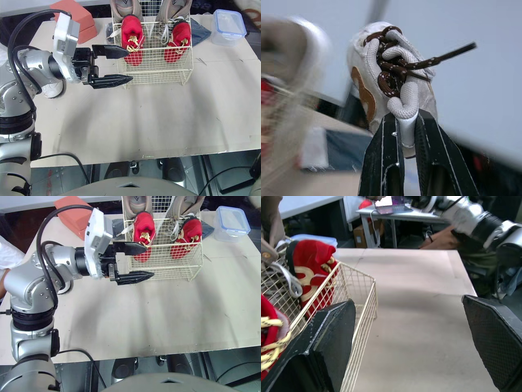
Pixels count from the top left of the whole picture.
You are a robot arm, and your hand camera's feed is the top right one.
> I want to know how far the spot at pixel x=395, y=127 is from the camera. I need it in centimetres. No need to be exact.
Estimated at 8 centimetres.
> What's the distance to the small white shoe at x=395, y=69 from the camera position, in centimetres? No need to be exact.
About 11 centimetres from the camera.
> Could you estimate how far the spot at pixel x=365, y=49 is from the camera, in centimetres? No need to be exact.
About 12 centimetres from the camera.
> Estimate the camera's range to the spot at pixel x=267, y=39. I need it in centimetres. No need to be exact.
It's 25 centimetres away.
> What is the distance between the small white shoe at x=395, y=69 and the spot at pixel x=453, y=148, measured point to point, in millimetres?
approx 63 millimetres
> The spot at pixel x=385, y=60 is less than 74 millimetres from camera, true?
no
